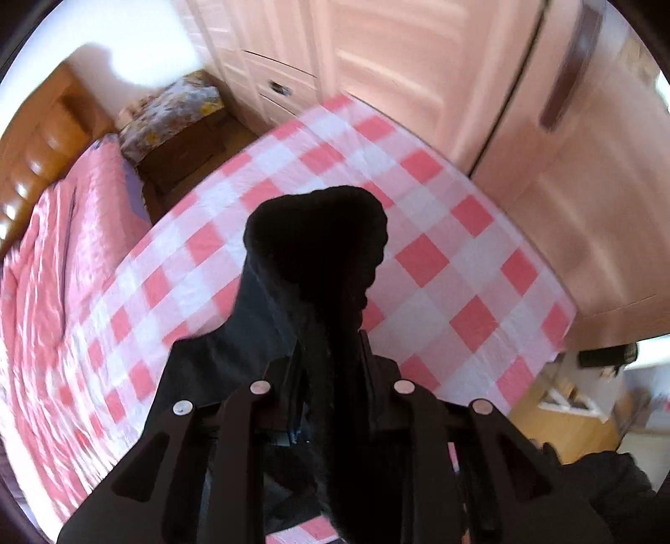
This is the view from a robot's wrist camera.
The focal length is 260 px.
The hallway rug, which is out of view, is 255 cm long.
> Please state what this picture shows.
The picture shows a bedroom seen from above a black gripper, which is holding a dark, soft item over a checked cloth.
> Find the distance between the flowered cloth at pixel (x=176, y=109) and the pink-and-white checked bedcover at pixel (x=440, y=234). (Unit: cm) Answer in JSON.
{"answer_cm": 126.2}
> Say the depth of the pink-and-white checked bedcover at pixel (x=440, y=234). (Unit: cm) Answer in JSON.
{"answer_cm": 32.2}
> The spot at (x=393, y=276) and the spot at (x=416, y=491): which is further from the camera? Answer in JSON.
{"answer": "spot at (x=393, y=276)"}
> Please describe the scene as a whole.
A black gripper holds a dark fabric item above a pink-and-white checked cover in a bedroom. A bed with a brown, padded-looking headboard and shiny pink bedding is at the left, beside a small stand draped with a patterned cloth. Pale wooden cabinets line the far side of the room.
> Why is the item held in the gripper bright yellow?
It is not yellow; it is black.
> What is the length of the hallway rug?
255 cm
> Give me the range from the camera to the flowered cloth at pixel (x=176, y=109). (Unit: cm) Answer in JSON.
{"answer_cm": 85.9}
